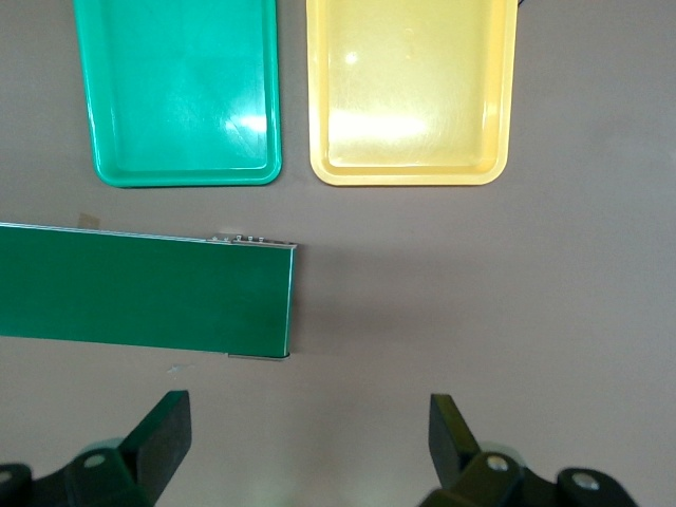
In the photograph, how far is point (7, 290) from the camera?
0.529 metres

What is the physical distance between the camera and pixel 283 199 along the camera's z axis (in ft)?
1.898

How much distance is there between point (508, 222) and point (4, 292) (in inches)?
27.16

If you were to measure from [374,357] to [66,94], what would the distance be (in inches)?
22.49

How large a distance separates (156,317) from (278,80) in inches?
13.77

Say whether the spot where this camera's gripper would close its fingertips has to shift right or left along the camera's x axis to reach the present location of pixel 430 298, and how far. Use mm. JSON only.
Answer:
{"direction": "right", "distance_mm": 144}

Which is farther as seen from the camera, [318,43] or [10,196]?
[10,196]

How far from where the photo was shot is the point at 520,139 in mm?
565

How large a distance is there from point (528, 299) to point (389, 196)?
10.29 inches

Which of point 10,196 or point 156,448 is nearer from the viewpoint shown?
point 156,448

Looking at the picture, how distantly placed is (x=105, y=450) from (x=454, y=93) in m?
0.563

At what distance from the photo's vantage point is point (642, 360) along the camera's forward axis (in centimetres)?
62.9

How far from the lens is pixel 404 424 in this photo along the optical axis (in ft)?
2.122

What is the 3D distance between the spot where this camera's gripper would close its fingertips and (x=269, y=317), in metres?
0.387

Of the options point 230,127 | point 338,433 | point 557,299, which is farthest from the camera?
point 338,433

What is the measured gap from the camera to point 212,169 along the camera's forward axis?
56.9 centimetres

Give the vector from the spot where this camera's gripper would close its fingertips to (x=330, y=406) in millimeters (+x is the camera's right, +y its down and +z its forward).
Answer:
(-6, 177, 476)

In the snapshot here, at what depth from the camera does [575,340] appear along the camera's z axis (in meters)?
0.622

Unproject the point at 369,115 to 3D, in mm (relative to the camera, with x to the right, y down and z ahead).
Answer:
(39, -191, 557)

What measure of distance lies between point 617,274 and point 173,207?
0.657 m

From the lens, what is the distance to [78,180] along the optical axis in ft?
1.876

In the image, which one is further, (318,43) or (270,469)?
(270,469)

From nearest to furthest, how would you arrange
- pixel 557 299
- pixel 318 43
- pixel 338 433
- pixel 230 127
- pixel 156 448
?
pixel 156 448 → pixel 318 43 → pixel 230 127 → pixel 557 299 → pixel 338 433

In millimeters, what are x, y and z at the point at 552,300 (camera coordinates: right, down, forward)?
(318, 68, 610)

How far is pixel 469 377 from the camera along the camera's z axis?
633 millimetres

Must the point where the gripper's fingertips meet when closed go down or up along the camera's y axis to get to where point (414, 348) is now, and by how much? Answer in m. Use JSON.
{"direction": "down", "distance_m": 0.082}

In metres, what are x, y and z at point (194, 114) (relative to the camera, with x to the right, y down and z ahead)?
(-0.199, -0.192, 0.555)
